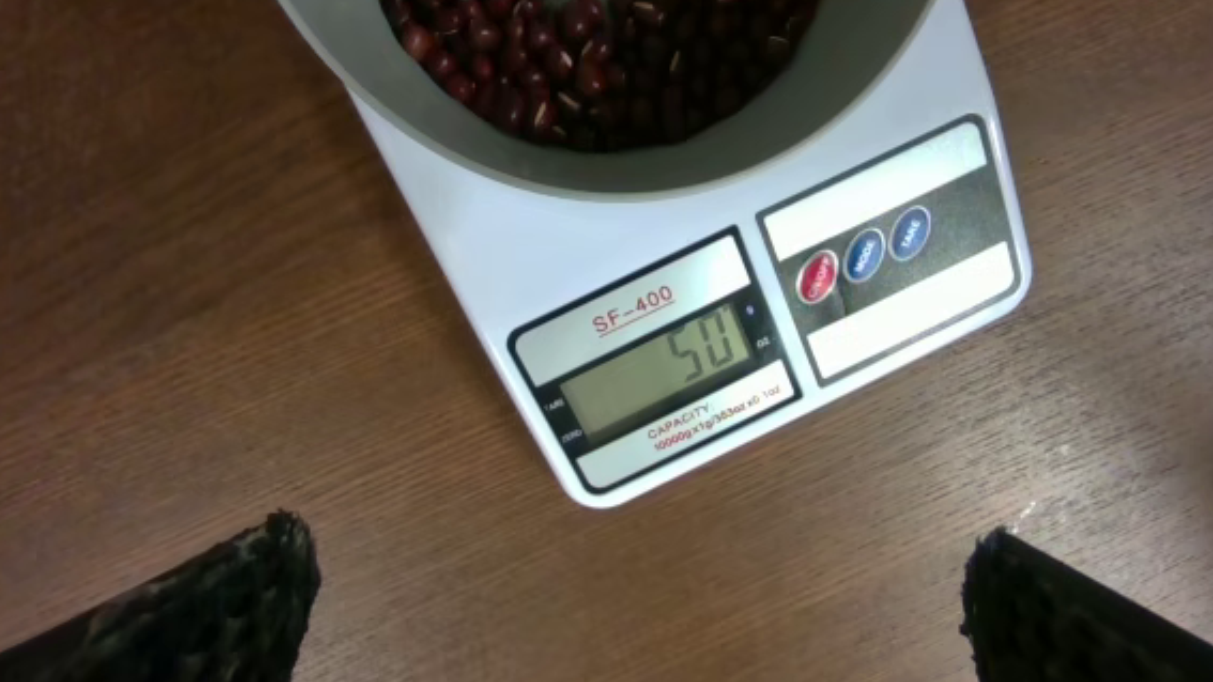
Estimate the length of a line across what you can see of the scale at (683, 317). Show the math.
Physical span ~ 15.5 cm
Edges: (464, 308), (1013, 182)
Apparent span = sqrt((1013 - 464)**2 + (308 - 182)**2) = 563 px
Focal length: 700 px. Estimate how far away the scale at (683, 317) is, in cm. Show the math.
Distance = focal length * physical span / apparent span = 700 * 15.5 / 563 = 19.3 cm
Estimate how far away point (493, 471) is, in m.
0.212
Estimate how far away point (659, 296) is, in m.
0.187
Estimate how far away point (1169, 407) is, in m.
0.240
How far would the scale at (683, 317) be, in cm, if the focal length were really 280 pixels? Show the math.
Distance = focal length * physical span / apparent span = 280 * 15.5 / 563 = 7.7 cm
